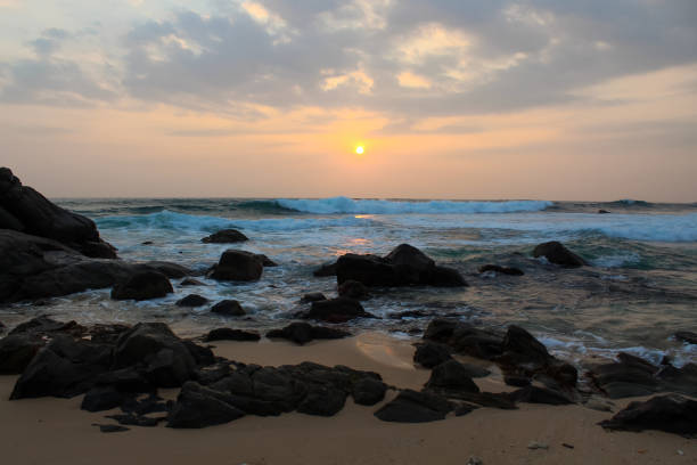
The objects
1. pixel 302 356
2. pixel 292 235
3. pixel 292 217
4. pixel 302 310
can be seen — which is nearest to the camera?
pixel 302 356

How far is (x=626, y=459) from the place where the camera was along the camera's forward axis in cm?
260

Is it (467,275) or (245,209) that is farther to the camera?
(245,209)

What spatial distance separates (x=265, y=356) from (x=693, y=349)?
4.42 meters

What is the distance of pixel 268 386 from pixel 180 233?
695 inches

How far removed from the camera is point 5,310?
6.48 metres

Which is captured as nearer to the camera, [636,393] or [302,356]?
[636,393]

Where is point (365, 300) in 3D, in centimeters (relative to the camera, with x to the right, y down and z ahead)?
(28, 113, 756)

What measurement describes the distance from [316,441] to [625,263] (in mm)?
11494

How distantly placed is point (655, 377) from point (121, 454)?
426 cm

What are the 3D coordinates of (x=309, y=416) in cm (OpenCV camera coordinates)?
(-27, 125, 308)

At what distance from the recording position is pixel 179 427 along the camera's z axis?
2.84m

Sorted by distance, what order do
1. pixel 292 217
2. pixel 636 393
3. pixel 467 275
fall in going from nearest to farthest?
pixel 636 393, pixel 467 275, pixel 292 217

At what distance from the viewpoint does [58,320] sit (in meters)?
5.74

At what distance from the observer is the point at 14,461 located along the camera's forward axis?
251 cm

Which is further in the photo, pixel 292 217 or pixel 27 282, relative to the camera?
pixel 292 217

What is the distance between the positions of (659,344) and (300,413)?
4.15 meters

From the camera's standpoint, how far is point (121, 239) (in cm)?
1653

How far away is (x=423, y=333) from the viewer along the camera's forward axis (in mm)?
5461

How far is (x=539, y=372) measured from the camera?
4055 millimetres

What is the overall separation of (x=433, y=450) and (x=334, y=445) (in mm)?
584

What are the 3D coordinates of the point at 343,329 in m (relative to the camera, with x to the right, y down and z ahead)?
(-0.06, 1.20, 5.57)

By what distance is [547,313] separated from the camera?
21.0ft
